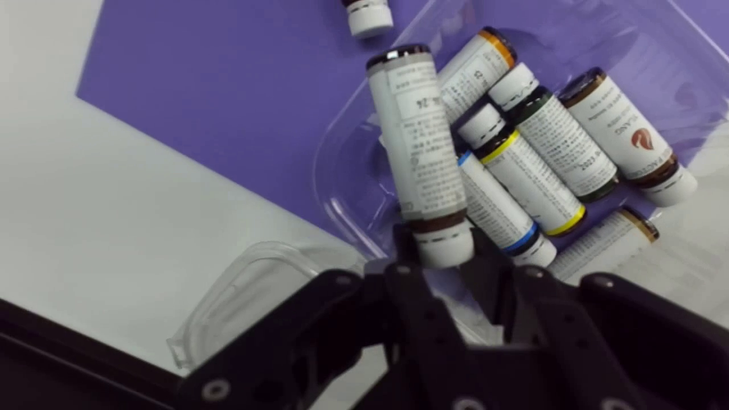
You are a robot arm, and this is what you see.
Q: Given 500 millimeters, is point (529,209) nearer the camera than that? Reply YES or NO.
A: YES
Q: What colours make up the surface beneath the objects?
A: White and purple
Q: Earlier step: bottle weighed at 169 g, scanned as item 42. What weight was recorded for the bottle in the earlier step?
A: 169 g
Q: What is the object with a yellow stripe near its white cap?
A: It is a small dark bottle with a white printed label.
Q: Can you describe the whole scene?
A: A black robotic gripper is holding a small labelled bottle with a white cap above a clear plastic container. Several similar bottles with differently coloured bands lie in the container, and another clear container sits nearby. They are on a white and purple surface.
